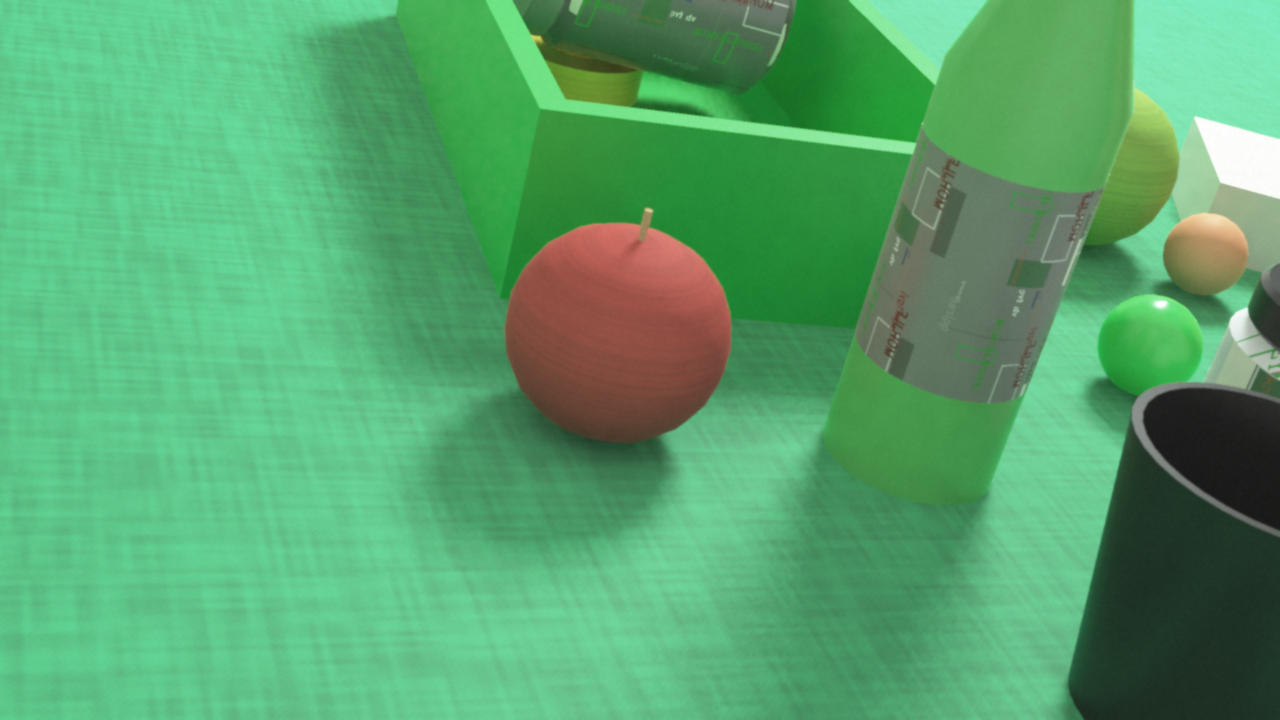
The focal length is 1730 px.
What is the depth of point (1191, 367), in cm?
66.1
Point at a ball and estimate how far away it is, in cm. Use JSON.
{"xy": [1149, 344], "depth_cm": 65.6}
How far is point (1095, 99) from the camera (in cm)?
50.7
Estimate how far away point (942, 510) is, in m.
0.568
